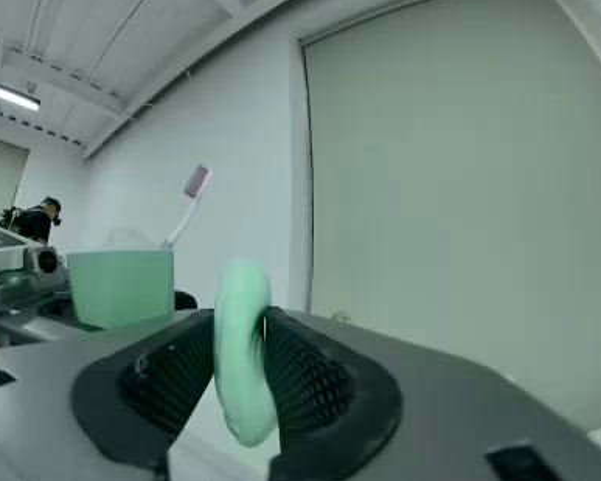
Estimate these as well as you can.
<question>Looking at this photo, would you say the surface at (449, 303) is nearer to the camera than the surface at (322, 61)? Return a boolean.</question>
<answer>True</answer>
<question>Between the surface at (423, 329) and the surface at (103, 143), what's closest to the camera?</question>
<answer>The surface at (423, 329)</answer>
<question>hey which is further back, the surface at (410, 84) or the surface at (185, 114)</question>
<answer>The surface at (185, 114)</answer>
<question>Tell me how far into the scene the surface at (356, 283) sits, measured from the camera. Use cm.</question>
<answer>Roughly 95.8 centimeters</answer>
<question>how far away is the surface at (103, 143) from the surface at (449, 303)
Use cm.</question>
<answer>Roughly 424.0 centimeters</answer>
